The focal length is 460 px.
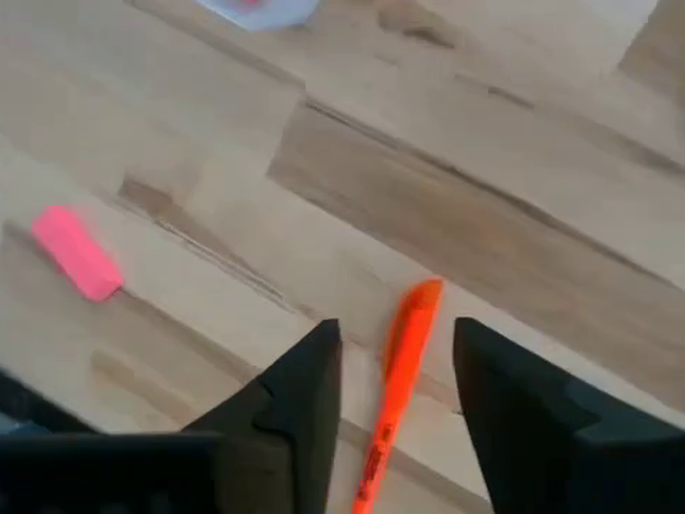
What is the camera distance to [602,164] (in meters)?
0.170

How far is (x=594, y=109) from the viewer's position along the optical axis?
166 millimetres

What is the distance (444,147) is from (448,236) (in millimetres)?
36

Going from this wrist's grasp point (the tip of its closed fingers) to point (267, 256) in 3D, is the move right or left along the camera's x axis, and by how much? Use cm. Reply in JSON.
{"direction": "left", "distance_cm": 4.9}

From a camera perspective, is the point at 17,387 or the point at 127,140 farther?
the point at 17,387

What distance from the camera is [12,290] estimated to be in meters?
0.267

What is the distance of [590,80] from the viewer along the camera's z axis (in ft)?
0.537

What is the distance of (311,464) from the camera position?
0.070 meters

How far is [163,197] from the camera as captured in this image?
0.735 ft

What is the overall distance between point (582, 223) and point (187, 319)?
0.621 feet

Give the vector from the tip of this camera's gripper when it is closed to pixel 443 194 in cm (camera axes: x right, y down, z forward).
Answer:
(2.7, -4.4, 8.0)

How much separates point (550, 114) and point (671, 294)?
0.280 feet

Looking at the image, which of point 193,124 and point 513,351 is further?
point 193,124

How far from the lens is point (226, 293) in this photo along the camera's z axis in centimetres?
22.9

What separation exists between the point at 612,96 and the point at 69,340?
0.958ft

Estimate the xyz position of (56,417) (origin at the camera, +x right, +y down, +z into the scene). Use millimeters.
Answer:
(-169, 95, 277)

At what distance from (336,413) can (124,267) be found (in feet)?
0.621

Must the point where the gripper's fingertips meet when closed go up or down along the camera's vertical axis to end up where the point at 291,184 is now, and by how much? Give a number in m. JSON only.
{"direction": "up", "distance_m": 0.050}

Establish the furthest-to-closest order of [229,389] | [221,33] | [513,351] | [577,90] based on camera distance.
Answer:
[229,389] > [221,33] > [577,90] > [513,351]

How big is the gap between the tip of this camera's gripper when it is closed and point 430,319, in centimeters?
9.6

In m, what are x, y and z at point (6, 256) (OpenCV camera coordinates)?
(-0.186, 0.000, 0.261)

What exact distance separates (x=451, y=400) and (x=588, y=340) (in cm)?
6.5

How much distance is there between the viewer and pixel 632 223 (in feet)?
0.565

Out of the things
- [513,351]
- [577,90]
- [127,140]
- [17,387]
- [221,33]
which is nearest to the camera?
[513,351]

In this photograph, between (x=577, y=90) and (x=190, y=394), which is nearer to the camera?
(x=577, y=90)

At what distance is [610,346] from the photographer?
0.187 meters

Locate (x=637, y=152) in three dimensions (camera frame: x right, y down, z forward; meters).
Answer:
(0.109, -0.039, 0.166)
